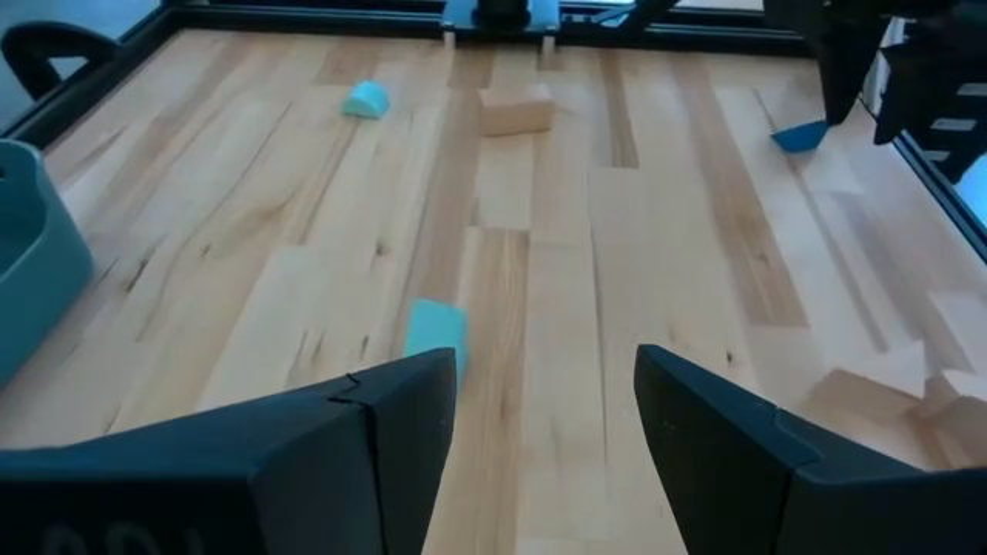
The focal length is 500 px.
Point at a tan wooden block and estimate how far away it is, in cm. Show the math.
Pixel: (515, 108)
Edges: (482, 113), (553, 107)
Size in pixels = sqrt((553 - 482)**2 + (113 - 107)**2) = 71 px
True size ~ 6.1 cm
Depth = focal length * true size / size in pixels = 500 * 6.1 / 71 = 43.0 cm
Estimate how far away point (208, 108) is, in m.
0.454
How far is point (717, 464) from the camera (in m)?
0.072
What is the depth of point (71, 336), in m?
0.293
